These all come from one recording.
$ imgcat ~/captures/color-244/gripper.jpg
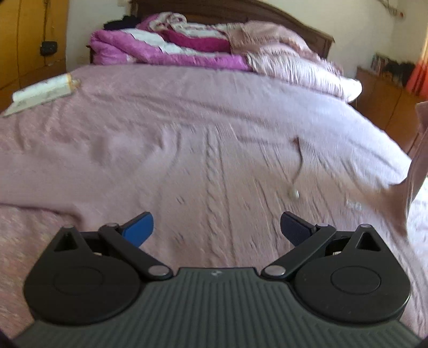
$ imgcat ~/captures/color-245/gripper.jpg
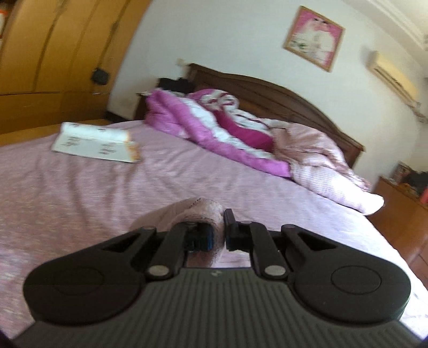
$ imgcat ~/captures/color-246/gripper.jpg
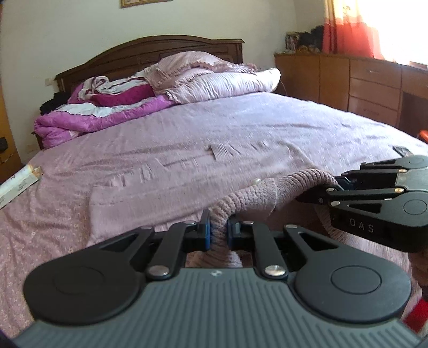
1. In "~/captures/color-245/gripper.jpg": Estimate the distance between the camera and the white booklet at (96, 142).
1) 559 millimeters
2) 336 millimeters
1
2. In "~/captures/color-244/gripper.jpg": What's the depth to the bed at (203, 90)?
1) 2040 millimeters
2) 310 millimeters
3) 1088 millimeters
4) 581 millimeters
4
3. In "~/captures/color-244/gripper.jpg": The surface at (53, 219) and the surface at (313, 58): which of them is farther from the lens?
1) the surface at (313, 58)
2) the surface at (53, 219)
1
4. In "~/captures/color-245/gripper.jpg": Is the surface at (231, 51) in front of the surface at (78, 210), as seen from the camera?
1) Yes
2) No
2
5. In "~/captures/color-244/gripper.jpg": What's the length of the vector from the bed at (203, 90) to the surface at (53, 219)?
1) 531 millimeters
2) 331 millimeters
1
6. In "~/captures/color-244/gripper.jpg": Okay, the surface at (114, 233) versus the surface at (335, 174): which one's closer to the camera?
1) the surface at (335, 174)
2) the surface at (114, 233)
2
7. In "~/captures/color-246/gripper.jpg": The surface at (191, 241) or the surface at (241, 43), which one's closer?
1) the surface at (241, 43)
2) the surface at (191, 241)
2
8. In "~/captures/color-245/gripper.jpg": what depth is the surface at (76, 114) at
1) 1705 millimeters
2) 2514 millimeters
1
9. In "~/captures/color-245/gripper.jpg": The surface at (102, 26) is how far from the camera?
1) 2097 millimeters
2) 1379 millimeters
2
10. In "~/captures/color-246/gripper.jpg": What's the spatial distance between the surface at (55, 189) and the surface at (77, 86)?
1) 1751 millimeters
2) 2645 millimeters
1
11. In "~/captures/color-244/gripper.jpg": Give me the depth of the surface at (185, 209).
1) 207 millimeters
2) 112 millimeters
1
